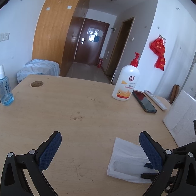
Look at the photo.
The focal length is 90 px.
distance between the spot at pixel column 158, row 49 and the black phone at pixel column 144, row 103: 1437 millimeters
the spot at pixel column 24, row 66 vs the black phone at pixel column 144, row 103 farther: the spot at pixel column 24, row 66
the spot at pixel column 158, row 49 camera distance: 1178 millimeters
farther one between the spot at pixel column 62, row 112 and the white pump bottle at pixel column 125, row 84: the white pump bottle at pixel column 125, row 84
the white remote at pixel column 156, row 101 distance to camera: 452 millimeters
